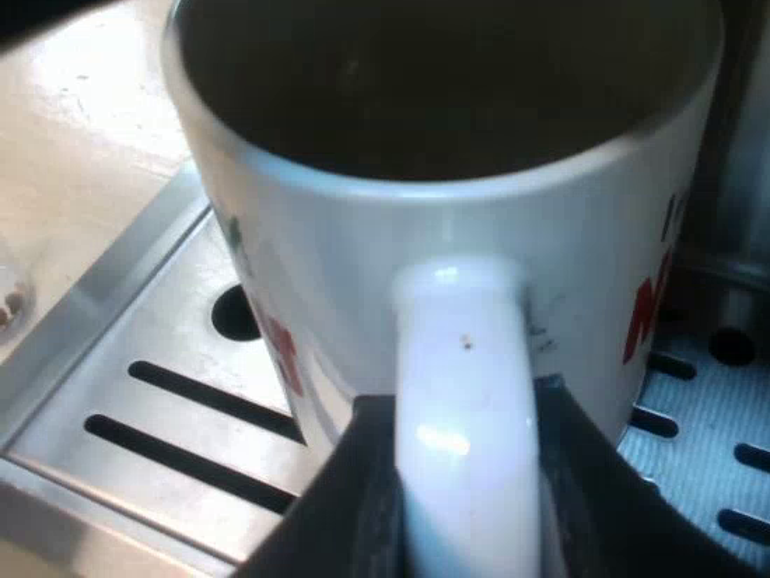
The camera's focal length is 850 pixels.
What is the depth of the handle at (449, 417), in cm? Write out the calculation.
Real span ~ 1.6 cm
Edge pixels: (396, 419), (534, 416)
Span in the image = sqrt((534 - 396)**2 + (419 - 416)**2) = 138 px
Distance = focal length * real span / span in the image = 850 * 1.6 / 138 = 9.9 cm
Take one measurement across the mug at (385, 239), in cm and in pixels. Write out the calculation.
Real span ~ 7.4 cm
Edge pixels: (225, 237), (673, 244)
Span in the image = sqrt((673 - 225)**2 + (244 - 237)**2) = 448 px
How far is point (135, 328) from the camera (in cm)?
20.8
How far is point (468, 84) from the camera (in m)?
0.177
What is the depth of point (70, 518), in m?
0.178
